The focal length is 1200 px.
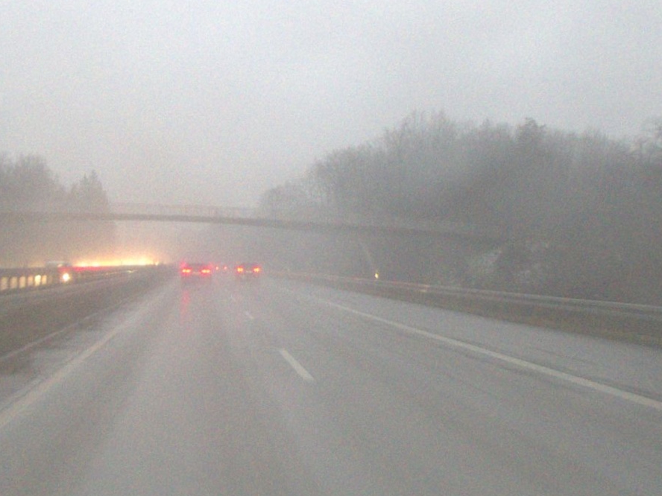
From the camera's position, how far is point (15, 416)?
38.1 ft

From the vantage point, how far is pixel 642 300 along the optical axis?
24.1 m

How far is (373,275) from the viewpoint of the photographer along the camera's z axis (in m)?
67.6

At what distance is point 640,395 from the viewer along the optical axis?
1505 centimetres

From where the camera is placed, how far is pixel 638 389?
15.4 metres

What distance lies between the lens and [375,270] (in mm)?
67587

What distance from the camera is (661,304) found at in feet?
78.9
